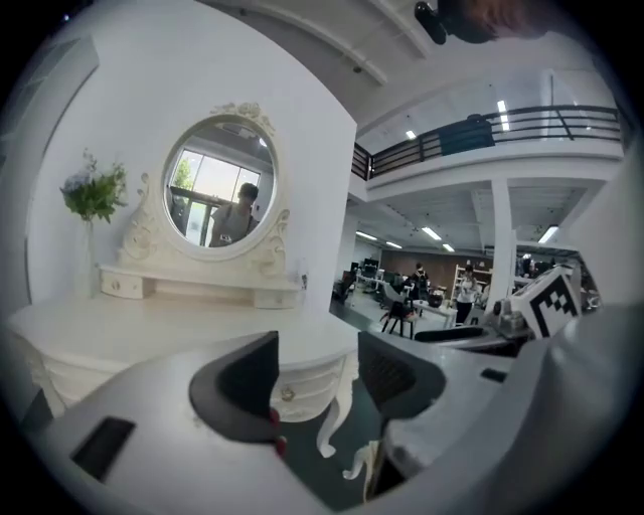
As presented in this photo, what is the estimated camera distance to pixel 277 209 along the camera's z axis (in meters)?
0.628

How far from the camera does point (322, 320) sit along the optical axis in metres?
0.528

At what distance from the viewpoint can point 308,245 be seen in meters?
0.746

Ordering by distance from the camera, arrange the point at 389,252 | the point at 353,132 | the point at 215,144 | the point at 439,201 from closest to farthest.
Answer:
the point at 215,144 → the point at 353,132 → the point at 439,201 → the point at 389,252

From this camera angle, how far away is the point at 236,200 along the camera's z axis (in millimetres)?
552

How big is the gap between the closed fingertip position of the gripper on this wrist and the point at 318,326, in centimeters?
40.3

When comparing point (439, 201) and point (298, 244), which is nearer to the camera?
point (298, 244)

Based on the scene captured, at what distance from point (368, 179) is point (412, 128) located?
2.755 m

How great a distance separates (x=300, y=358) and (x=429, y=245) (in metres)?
5.874

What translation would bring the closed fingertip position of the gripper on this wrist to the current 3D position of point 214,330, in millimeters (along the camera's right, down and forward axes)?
(-270, 128, 200)

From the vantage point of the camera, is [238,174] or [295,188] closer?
[238,174]

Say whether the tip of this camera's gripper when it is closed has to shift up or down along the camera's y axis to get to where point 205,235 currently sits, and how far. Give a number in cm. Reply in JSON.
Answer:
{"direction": "up", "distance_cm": 13.5}

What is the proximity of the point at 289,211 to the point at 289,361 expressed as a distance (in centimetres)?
57.9

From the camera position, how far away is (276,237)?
0.638 meters

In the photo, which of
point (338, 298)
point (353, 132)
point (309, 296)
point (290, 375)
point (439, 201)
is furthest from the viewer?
point (338, 298)

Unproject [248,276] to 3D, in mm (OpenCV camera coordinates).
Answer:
(-295, 76, 579)

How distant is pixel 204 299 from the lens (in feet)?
1.510

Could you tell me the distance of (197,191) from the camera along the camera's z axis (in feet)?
1.515

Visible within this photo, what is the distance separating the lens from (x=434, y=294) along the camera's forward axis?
2236 mm

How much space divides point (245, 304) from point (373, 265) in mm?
5197

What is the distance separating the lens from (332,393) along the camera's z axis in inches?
14.91

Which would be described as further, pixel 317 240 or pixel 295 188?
pixel 317 240

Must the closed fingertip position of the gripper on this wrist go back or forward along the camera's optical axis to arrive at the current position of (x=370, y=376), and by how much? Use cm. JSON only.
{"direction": "back", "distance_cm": 2.0}

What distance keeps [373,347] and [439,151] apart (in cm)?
330.6

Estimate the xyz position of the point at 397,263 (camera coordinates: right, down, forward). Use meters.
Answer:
(2.829, 0.209, 5.232)

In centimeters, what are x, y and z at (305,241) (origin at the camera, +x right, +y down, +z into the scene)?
(-7.6, -7.5, 73.2)

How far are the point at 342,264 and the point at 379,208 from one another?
1.805 m
